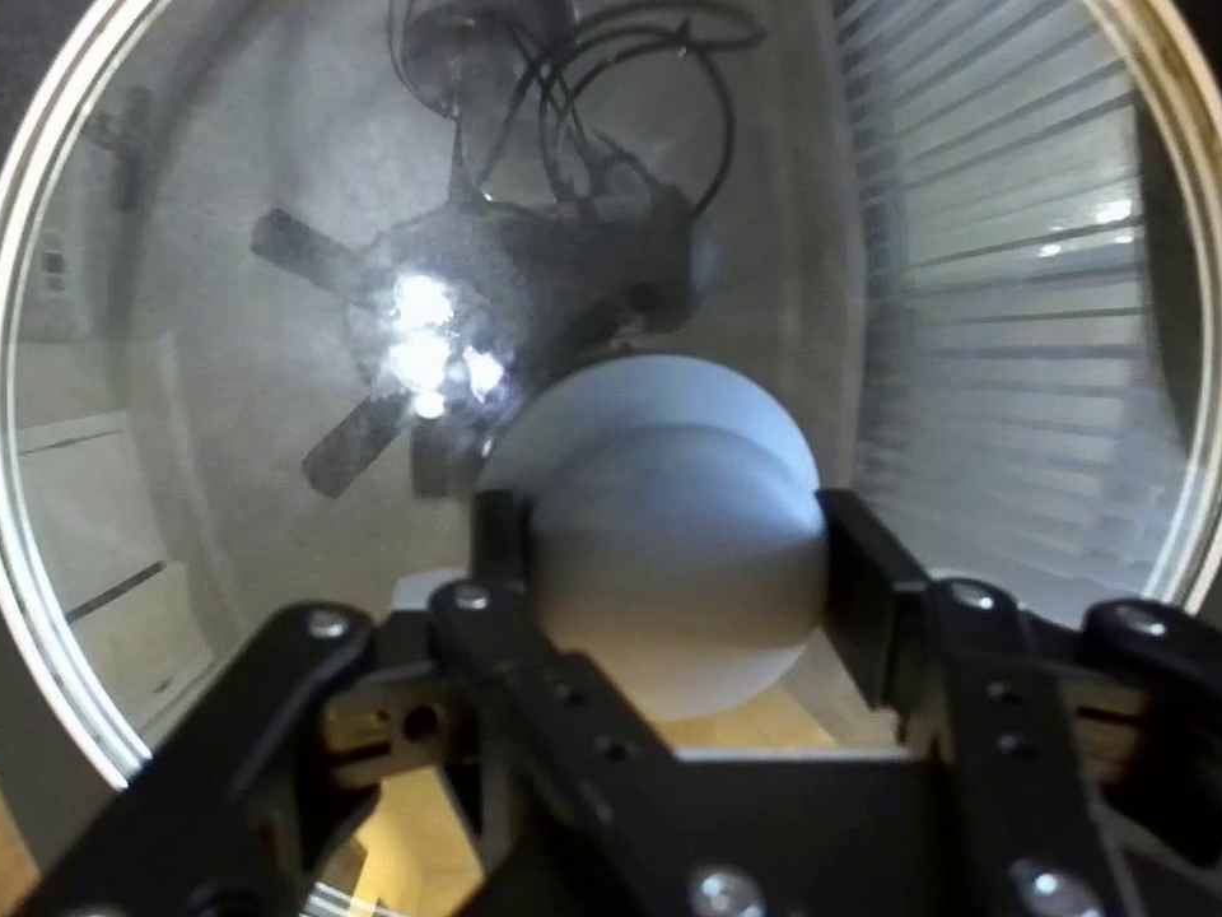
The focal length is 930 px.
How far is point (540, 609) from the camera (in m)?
0.15
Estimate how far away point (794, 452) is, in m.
0.16
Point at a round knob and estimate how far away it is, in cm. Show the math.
Location: (685, 575)
Edges: (601, 364), (746, 700)
Size in the image = sqrt((746 - 601)^2 + (700 - 364)^2) = 366 px
Physical size: about 6.2 cm
Distance = focal length * physical size / size in the image = 930 * 6.2 / 366 = 15.8 cm
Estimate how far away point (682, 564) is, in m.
0.15
